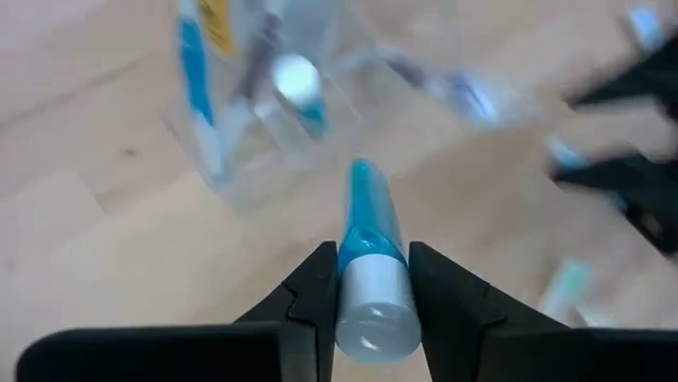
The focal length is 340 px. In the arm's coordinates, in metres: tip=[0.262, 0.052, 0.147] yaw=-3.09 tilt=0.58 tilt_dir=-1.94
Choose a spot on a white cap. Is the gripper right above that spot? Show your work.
White cap: at (377, 301)
Going straight down, the gripper lands at: (373, 254)
Offset right in the image ≈ -0.009 m
Offset up in the image ≈ -0.012 m
Image right, in the arm's axes = (cos(yaw), sin(yaw)) = (cos(-3.09), sin(-3.09)) = (-0.999, -0.052)
Image up, in the arm's axes = (-sin(yaw), cos(yaw)) = (0.052, -0.999)
Move = offset right * image right + offset up * image up = -0.009 * (-0.999, -0.052) + (-0.012) * (0.052, -0.999) = (0.008, 0.012) m
Target = tip + move = (0.262, 0.052) + (0.008, 0.012) = (0.270, 0.064) m
Distance to move = sqrt(0.008^2 + 0.012^2) = 0.014 m
Lined up (within 0.02 m)? 0.014 < 0.02, so yes
